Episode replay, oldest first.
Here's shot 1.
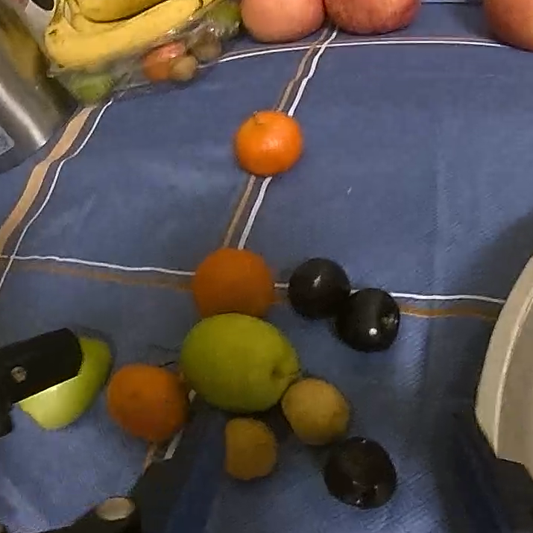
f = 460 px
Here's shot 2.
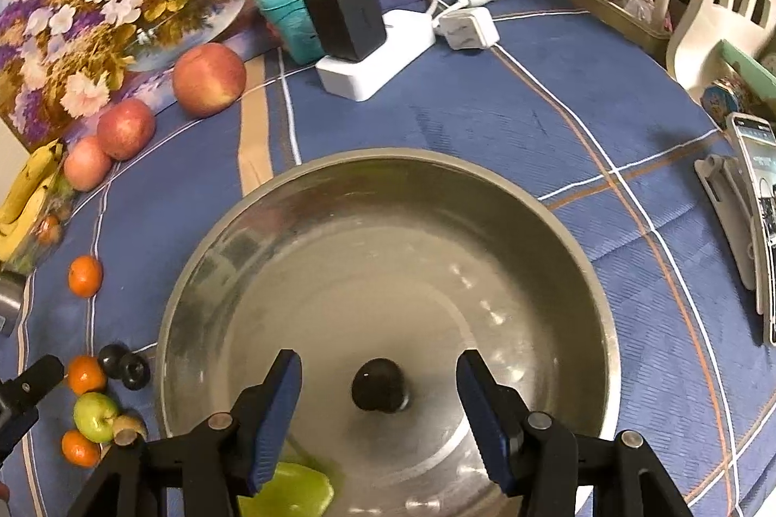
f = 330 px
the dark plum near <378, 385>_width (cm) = 2.5
